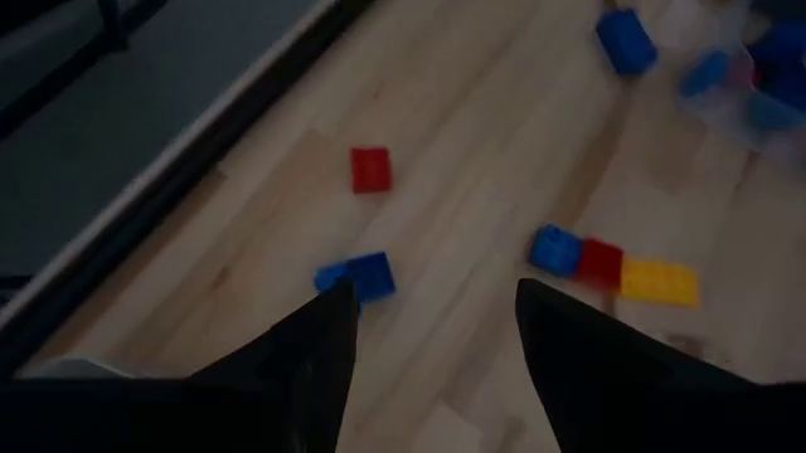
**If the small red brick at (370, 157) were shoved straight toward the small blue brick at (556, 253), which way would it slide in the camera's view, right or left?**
right

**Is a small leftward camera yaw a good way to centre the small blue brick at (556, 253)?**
no

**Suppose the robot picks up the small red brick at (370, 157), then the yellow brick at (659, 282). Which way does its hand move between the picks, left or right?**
right

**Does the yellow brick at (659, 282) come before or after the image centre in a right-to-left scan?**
before

